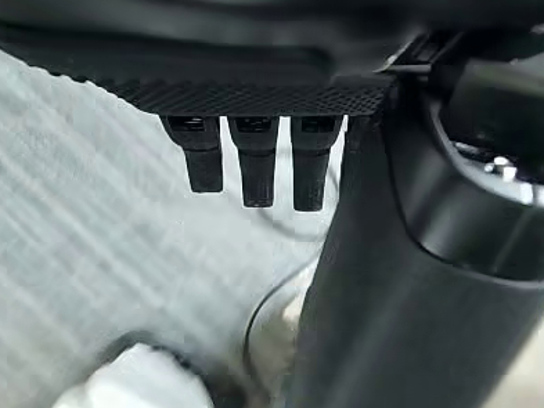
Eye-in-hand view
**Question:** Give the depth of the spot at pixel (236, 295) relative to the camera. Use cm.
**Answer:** Close to 63.2 centimetres.

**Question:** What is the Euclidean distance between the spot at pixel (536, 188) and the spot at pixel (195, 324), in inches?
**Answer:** approx 24.2 inches

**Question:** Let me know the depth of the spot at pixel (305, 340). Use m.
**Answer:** Maybe 0.085 metres.

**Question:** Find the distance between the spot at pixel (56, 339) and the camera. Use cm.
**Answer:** Looks like 60.1 centimetres.

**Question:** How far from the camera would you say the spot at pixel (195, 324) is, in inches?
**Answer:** 24.5 inches from the camera.

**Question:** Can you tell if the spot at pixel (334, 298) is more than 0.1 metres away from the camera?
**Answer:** no

